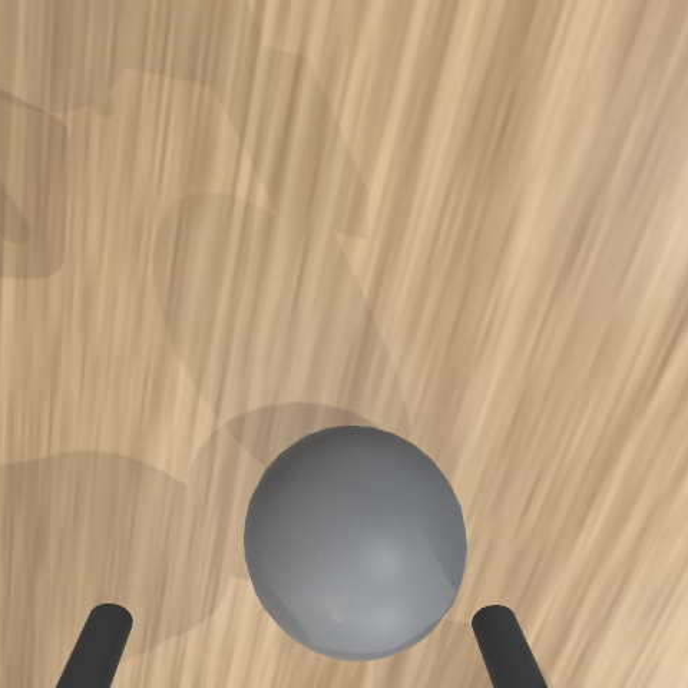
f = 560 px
Give the along-axis distance from the fingertip plane to the spot at pixel (x=450, y=141). No need to be exact.

Approximately 2 inches

how should the end effector move to reach the spot at pixel (x=179, y=50), relative to itself
No need to be exact.

Left 1 inch / up 5 inches / forward 3 inches

If I want the jaws centered on the spot at pixel (x=450, y=141) vertically in the wrist view, how far up or down do I go? No need to be exact.

Up 4 inches

Current distance from fingertips to the ball? No need to be exact.

Approximately 1 inch

The spot at pixel (x=450, y=141) is on the left or the right of the end effector?

Right

